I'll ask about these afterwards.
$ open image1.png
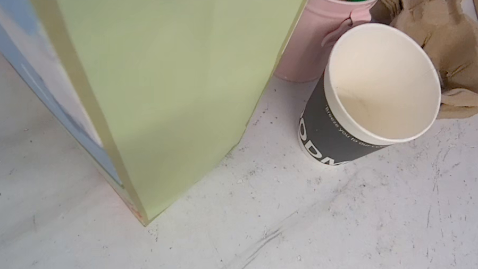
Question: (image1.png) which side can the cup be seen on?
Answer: right

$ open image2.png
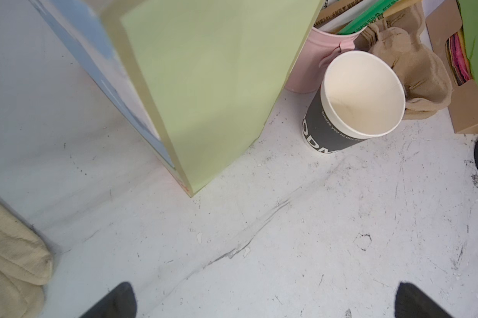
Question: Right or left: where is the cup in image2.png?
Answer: right

